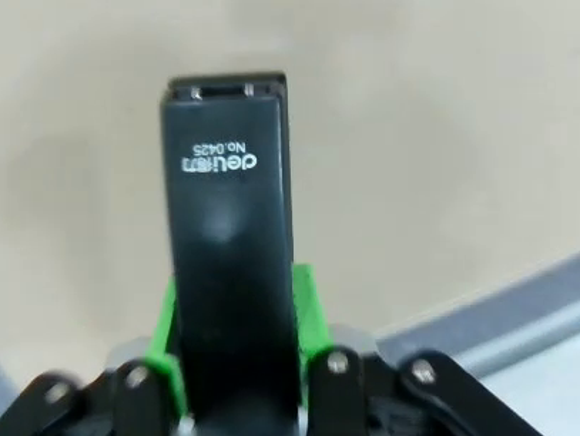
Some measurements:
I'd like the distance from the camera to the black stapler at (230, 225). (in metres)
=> 0.110
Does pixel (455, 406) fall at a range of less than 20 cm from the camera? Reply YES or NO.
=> YES
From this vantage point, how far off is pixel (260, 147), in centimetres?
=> 10.7
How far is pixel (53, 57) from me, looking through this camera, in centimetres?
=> 23.7
